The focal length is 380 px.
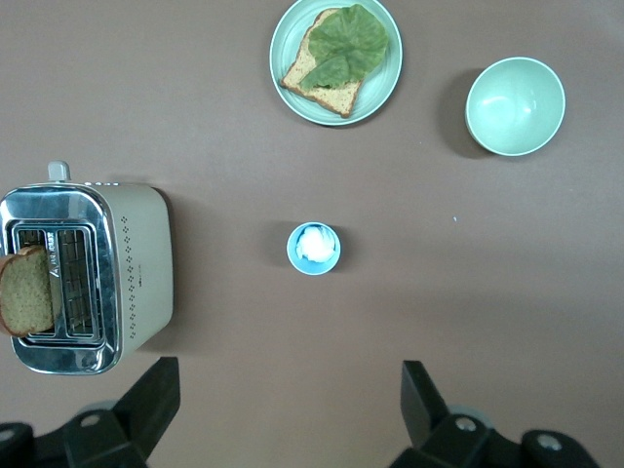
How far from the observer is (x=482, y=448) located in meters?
0.096

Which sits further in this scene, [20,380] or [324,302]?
[20,380]

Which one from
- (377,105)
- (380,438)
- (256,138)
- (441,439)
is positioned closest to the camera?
(441,439)

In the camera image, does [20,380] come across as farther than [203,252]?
Yes

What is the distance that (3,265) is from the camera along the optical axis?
1.381 feet

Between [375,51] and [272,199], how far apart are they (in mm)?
275

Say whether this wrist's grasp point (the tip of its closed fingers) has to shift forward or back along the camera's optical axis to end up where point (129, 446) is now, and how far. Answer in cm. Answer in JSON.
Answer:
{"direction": "back", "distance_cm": 7.7}

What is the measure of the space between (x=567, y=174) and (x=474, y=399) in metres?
0.399

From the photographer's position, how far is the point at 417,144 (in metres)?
0.596

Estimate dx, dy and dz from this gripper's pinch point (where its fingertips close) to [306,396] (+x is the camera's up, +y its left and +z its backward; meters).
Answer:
(-0.217, 0.004, -0.500)

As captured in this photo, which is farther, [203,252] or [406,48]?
[203,252]

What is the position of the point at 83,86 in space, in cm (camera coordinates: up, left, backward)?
(25.3, 38.5, -62.2)

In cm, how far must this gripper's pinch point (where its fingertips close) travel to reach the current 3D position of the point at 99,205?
40.8

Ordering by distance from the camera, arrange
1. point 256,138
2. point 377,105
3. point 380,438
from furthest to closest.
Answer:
point 380,438 → point 256,138 → point 377,105

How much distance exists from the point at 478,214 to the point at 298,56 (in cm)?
37.4

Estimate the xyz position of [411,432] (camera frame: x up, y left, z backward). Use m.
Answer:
(-0.069, -0.035, -0.134)

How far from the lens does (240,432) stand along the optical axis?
684 mm

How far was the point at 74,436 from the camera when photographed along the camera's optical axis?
9.8 cm

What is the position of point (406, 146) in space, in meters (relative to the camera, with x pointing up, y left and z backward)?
(0.145, -0.144, -0.597)

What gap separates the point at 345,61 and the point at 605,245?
0.498 metres

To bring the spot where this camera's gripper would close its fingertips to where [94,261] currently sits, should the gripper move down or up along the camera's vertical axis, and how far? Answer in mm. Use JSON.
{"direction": "up", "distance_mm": 33}

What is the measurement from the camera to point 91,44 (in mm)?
612

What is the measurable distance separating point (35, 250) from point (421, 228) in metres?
0.542

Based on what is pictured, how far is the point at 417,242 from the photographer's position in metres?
0.615

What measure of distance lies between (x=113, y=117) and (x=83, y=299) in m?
0.313

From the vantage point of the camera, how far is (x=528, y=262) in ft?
1.986

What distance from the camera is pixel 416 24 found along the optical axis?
57.3 centimetres
